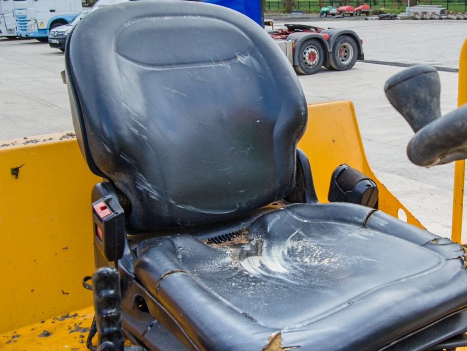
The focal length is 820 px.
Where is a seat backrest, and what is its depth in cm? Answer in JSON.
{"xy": [185, 109], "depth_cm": 146.5}
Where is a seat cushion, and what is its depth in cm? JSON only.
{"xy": [306, 291], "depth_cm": 122.8}
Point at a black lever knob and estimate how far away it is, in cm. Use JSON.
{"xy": [109, 327], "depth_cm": 92.6}
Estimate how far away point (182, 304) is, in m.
1.17
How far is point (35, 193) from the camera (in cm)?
156.8
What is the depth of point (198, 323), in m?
1.12
